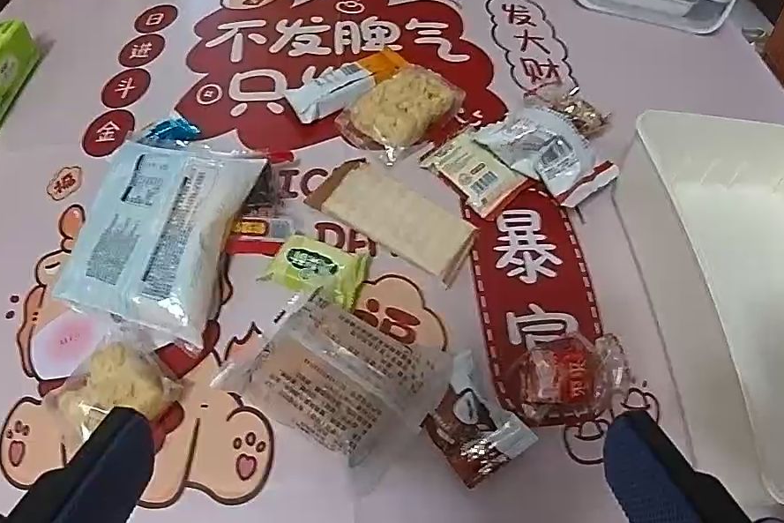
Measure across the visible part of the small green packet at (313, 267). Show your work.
Real size ≈ 6.5 cm
Opposite edges: (275, 255), (362, 284)
Apparent size = √((362 − 275)² + (284 − 255)²) = 92 px
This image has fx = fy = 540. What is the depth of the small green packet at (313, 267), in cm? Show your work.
Depth = focal length × real size ÷ apparent size = 540 × 6.5 ÷ 92 = 38.2 cm
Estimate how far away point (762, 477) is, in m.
0.235
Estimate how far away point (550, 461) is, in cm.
32.6
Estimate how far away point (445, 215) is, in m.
0.410
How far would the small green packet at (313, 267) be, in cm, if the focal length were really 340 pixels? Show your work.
Depth = focal length × real size ÷ apparent size = 340 × 6.5 ÷ 92 = 24.0 cm
